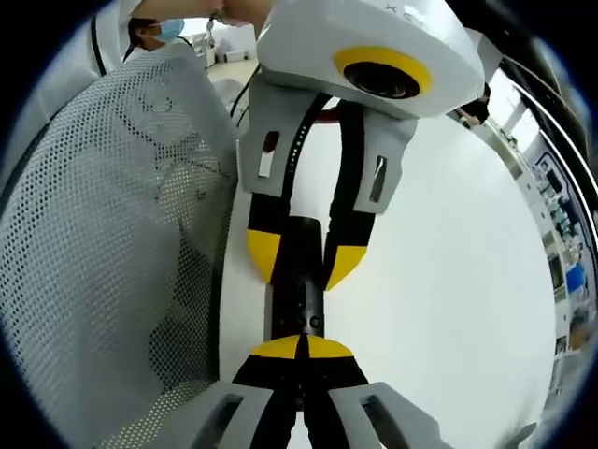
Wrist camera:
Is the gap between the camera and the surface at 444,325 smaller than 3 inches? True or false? false
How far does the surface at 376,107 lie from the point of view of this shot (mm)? 81 millimetres
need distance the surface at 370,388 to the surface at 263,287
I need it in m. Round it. 0.12 metres
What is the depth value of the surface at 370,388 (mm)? 51 millimetres
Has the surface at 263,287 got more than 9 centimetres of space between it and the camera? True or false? true
